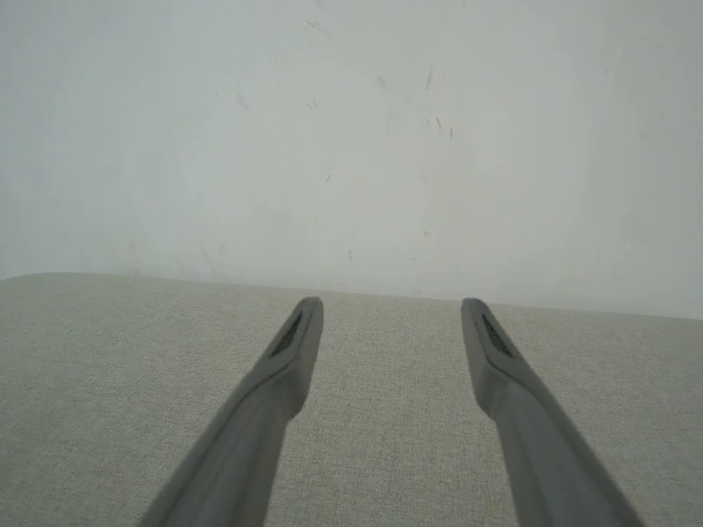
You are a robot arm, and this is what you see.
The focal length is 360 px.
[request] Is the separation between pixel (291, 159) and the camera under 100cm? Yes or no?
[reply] Yes
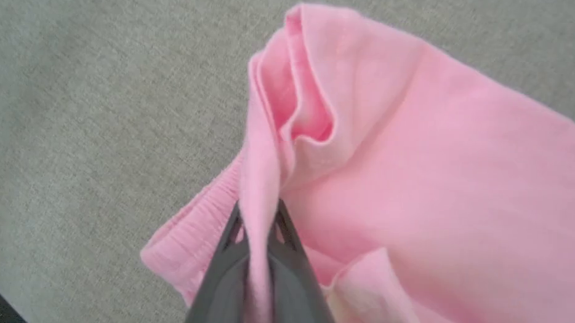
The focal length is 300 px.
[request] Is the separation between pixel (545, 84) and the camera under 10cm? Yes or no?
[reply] No
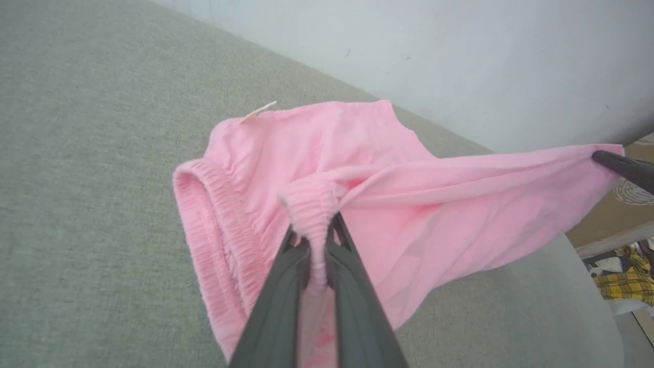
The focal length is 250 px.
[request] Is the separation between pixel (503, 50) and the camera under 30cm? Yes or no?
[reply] No
